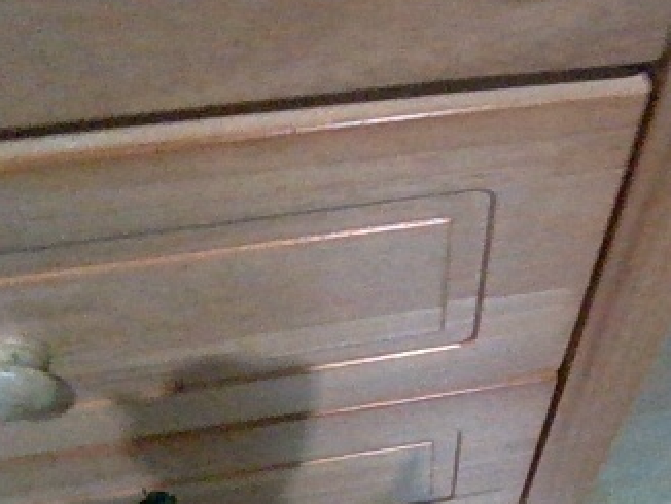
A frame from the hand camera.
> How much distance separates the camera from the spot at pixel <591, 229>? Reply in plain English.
I'd estimate 25.7 cm.
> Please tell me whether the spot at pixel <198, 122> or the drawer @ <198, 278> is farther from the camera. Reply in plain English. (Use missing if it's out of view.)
Probably the drawer @ <198, 278>.
